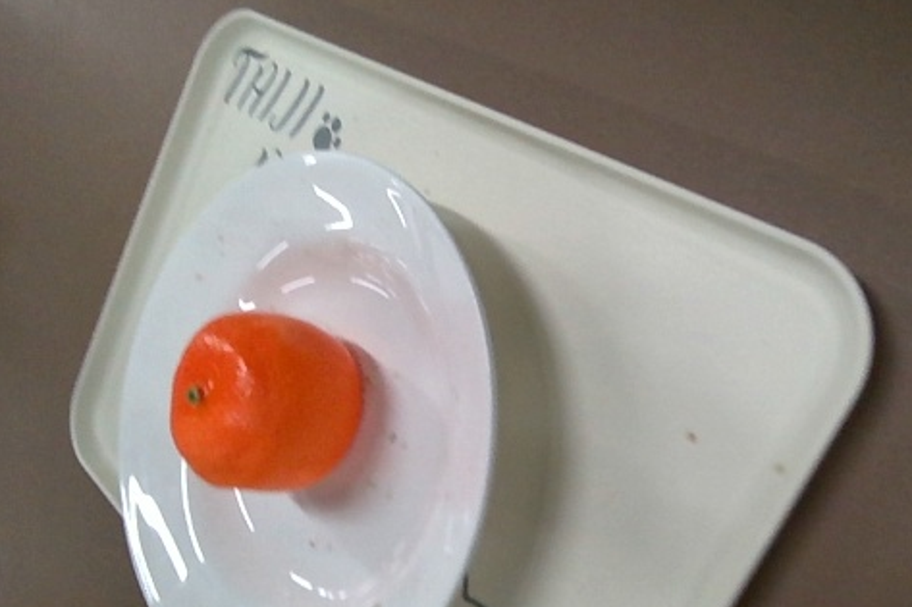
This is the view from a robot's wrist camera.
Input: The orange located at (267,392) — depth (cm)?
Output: Approximately 26 cm.
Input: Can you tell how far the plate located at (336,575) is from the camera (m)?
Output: Its depth is about 0.31 m.
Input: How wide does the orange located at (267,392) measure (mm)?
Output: About 67 mm, judging by the image.
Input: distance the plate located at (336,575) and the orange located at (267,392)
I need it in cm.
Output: Best guess: 9 cm.
